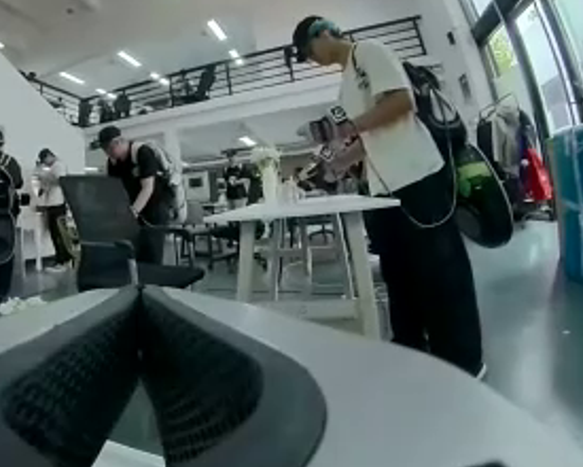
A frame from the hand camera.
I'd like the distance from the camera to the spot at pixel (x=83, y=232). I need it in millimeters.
approx. 1309 mm
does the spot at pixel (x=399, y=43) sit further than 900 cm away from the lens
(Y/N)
N
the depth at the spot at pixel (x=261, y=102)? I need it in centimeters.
approx. 536.3 cm
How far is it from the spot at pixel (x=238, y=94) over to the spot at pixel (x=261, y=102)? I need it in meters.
approx. 0.452 m
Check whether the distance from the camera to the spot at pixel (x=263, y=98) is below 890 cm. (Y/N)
Y
